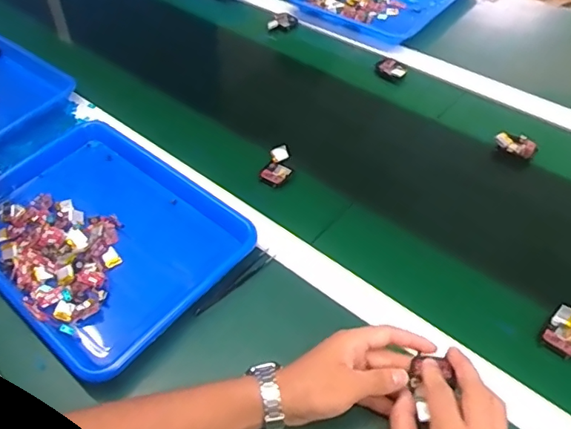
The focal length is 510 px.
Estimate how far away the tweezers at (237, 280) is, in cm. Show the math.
Opposite edges: (195, 315), (269, 249)
Physical size parallel to the image plane ≈ 11.3 cm
Size in pixels = √((269 - 195)² + (315 - 249)²) = 99 px
Distance = focal length × physical size / size in pixels = 510 × 11.3 / 99 = 58.2 cm
